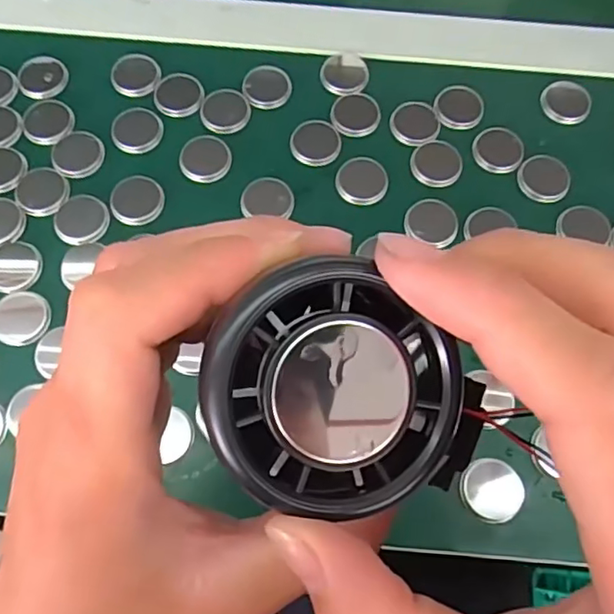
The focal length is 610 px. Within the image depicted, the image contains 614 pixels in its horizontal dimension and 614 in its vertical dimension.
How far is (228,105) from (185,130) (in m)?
0.03

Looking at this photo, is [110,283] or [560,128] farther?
[560,128]

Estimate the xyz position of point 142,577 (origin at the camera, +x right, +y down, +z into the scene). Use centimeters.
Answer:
(-3.7, 6.1, 13.8)

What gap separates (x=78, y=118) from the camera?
1.242 ft

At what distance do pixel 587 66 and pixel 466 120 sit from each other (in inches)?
3.80

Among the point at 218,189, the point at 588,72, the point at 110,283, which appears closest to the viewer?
the point at 110,283

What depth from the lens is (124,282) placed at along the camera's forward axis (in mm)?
120

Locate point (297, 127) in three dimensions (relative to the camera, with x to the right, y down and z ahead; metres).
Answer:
(-0.006, -0.112, 0.381)

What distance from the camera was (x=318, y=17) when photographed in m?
0.41

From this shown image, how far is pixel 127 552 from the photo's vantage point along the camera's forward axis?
0.14 meters

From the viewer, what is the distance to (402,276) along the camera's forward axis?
0.12 metres

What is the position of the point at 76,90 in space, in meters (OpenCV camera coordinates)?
(-0.146, -0.137, 0.386)

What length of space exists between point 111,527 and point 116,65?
13.41 inches

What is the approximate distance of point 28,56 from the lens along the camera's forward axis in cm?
39.5

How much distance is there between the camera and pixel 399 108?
0.39 m

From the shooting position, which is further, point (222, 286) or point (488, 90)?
point (488, 90)

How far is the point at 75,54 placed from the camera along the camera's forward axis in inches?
15.68

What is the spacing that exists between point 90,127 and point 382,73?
188mm

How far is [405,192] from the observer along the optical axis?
363 mm

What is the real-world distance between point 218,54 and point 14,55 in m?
0.13

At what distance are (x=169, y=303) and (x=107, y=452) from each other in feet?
0.11

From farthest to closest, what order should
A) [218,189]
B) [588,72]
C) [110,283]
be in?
[588,72] → [218,189] → [110,283]

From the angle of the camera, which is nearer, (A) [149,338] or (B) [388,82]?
(A) [149,338]
